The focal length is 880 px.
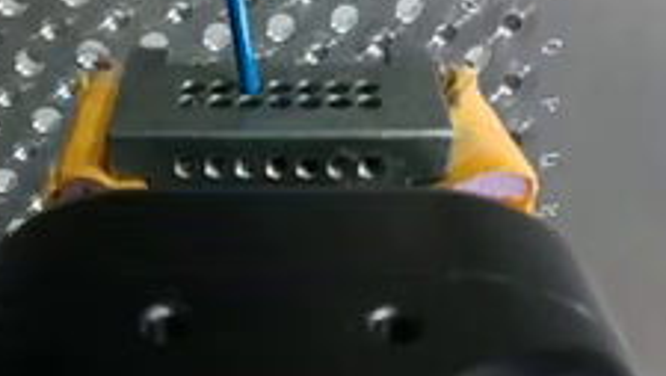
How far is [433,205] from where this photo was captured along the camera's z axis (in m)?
0.082

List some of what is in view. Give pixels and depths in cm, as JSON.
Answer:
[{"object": "dark grey connector", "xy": [276, 149], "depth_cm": 11.1}]

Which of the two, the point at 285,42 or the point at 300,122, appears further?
the point at 285,42

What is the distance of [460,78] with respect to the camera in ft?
0.432

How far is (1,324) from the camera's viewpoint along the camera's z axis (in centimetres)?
6.8

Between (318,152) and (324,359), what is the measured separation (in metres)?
0.050

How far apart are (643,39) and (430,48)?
6.6 cm

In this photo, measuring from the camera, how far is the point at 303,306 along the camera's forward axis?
0.230ft

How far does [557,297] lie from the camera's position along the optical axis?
7.4cm

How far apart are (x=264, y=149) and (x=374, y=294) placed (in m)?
0.043

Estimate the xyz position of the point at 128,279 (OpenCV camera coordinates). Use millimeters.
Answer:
(-17, 8, 72)

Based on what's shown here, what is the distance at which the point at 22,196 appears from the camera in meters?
0.298

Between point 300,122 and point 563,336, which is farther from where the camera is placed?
point 300,122

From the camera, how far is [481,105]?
0.420 ft

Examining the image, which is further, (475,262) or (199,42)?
(199,42)

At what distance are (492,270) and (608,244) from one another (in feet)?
0.874

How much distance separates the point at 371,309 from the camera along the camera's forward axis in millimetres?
70

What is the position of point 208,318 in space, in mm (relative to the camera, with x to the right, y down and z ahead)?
(-10, 10, 68)
